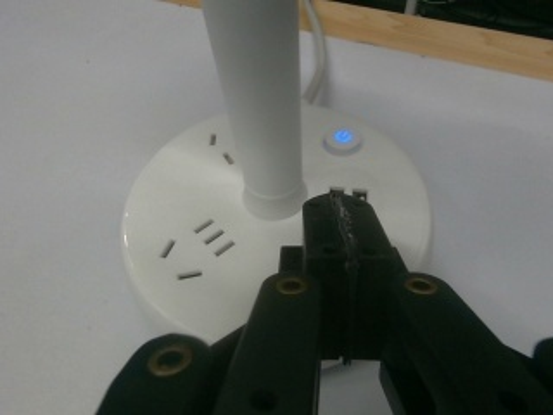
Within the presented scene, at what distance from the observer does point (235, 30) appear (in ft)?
0.28

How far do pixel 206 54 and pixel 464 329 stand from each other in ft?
0.83

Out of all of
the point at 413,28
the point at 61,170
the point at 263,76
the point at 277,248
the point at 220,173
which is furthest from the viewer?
the point at 413,28

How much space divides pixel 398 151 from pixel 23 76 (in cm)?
25.1

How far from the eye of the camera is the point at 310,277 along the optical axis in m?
0.07

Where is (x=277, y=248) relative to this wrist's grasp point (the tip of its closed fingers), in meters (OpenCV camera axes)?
(-0.014, 0.007, 0.016)

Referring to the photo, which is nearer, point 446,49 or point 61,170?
point 61,170

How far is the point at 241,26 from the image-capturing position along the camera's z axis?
0.08 m

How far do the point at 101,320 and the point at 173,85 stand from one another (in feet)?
0.51

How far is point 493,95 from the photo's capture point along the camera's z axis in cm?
22.0

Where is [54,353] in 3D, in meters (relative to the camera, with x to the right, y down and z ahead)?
(-0.081, 0.054, 0.141)

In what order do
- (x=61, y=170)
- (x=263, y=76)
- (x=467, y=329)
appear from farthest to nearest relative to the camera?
(x=61, y=170)
(x=263, y=76)
(x=467, y=329)

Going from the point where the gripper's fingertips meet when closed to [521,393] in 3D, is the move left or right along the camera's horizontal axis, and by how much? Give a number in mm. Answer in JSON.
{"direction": "right", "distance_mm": 17}

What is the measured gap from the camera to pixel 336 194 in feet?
0.41

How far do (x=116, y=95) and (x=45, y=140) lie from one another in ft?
0.16

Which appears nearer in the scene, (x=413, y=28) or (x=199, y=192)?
(x=199, y=192)

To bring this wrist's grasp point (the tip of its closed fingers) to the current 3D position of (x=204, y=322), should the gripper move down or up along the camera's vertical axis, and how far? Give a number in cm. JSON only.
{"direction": "down", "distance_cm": 2.8}

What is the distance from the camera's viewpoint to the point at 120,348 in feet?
0.46

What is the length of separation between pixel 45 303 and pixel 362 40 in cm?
27.7

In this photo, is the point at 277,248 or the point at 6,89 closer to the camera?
the point at 277,248

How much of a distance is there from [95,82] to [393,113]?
191 mm

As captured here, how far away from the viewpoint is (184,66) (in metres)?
0.26

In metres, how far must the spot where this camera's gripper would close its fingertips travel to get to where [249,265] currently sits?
0.03

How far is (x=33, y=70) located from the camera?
10.39 inches

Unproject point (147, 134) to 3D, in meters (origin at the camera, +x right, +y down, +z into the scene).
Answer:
(-0.072, -0.041, 0.215)

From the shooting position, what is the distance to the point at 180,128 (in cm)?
21.6

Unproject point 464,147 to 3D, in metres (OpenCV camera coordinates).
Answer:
(0.100, -0.032, 0.195)
